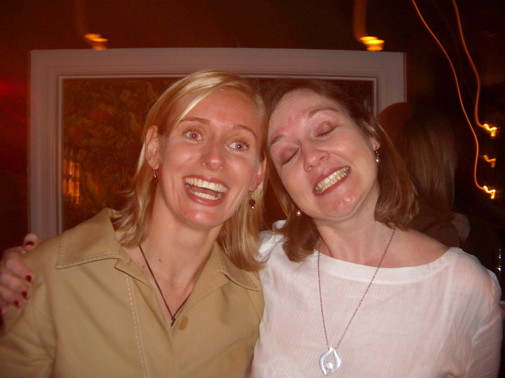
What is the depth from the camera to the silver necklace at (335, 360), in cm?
76.5
